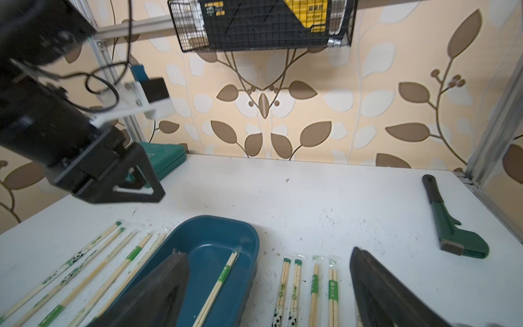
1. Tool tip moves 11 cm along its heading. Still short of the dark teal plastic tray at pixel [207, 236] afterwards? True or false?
True
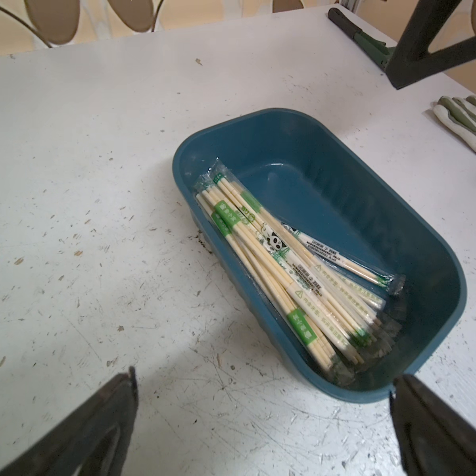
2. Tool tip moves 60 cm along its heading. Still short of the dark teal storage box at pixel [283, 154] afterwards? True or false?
False
